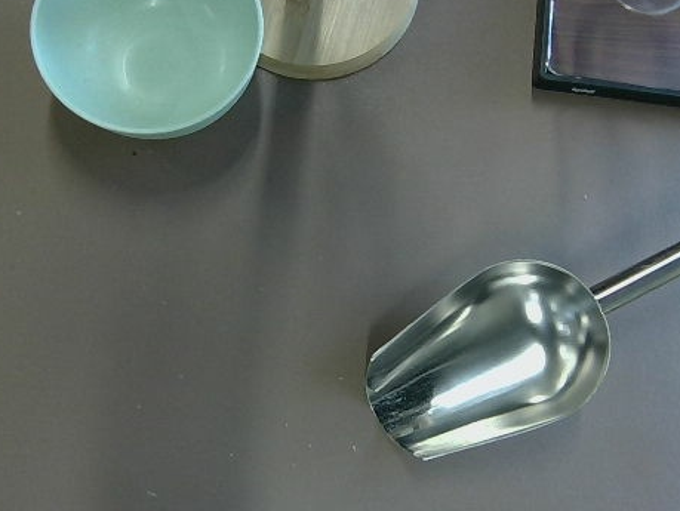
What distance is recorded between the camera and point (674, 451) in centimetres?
43.6

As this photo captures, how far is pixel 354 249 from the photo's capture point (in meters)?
0.449

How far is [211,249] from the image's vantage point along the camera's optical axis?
0.445 meters

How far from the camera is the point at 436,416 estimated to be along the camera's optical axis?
41.6cm

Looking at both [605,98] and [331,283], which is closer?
[331,283]

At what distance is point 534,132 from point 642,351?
0.536ft

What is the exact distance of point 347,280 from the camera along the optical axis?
0.445 meters

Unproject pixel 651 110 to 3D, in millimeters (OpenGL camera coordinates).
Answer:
(218, 102, -474)

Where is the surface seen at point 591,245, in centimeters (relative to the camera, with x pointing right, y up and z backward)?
(16.9, 0.7, -45.6)

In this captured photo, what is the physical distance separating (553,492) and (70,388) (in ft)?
1.008

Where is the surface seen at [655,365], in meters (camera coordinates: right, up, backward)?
(0.207, -0.072, -0.445)

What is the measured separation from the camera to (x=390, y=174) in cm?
45.8

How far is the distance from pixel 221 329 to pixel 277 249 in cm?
6.2

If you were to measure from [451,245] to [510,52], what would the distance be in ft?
0.477

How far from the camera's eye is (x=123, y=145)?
1.488ft

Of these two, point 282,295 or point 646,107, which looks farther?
point 646,107

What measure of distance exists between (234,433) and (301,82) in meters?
0.235

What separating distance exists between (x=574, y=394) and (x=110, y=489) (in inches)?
11.18

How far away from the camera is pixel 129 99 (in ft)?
1.460

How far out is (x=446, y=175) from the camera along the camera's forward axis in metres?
0.460
